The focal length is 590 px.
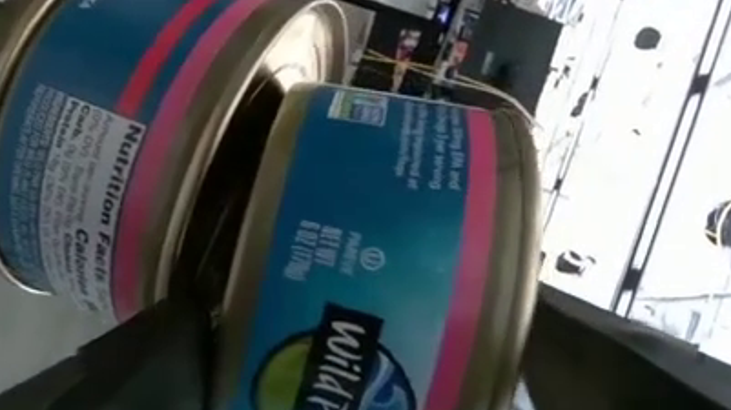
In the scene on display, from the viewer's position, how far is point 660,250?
12.071ft

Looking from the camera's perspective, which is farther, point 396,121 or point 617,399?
point 396,121

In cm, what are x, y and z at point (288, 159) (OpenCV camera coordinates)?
(-1.2, -0.7, 9.2)

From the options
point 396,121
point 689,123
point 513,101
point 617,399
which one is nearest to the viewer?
point 617,399

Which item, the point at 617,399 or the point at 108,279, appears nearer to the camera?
the point at 617,399

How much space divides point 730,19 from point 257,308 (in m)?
4.366

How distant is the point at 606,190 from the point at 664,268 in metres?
0.661

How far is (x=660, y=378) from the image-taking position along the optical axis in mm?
71

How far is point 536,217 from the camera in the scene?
0.302 ft

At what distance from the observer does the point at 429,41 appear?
2.999 metres

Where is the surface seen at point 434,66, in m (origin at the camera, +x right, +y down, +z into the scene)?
(0.320, -0.653, 2.814)

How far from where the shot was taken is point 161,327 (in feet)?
0.268

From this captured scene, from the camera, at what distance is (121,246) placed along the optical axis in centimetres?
9.8

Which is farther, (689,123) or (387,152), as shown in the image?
(689,123)

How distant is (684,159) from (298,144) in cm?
410.2

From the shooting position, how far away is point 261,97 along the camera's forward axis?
10.7cm

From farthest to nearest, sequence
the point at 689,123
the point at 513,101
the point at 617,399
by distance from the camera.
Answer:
1. the point at 689,123
2. the point at 513,101
3. the point at 617,399

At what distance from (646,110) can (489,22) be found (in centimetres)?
166.5

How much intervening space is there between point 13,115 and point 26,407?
0.203 ft

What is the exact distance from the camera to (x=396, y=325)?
0.087 meters

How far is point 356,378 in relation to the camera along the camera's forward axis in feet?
0.287

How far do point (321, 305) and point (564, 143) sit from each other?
14.849ft

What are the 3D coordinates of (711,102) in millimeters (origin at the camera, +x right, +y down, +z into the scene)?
(2061, -611, 3676)
